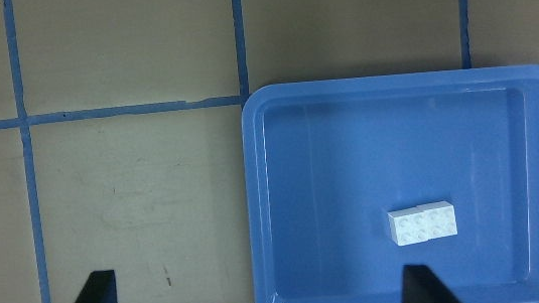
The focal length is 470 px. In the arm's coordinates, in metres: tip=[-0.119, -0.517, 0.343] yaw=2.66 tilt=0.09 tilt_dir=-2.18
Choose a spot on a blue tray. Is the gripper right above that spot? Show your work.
Blue tray: at (341, 153)
Spot straight below the gripper: (230, 154)
Gap right in the image ≈ 0.120 m
Gap up in the image ≈ -0.001 m
Image right, in the arm's axes = (cos(yaw), sin(yaw)) = (cos(2.66), sin(2.66)) = (-0.886, 0.463)
Image up, in the arm's axes = (-sin(yaw), cos(yaw)) = (-0.463, -0.886)
Move = gap right × image right + gap up × image up = 0.120 × (-0.886, 0.463) + (-0.001) × (-0.463, -0.886) = (-0.106, 0.056) m
Target = tip + move = (-0.119, -0.517) + (-0.106, 0.056) = (-0.225, -0.461) m
Length of the move = √((-0.106)² + 0.056²) = 0.120 m
Lined up (within 0.02 m)? 0.120 ≥ 0.02, so no
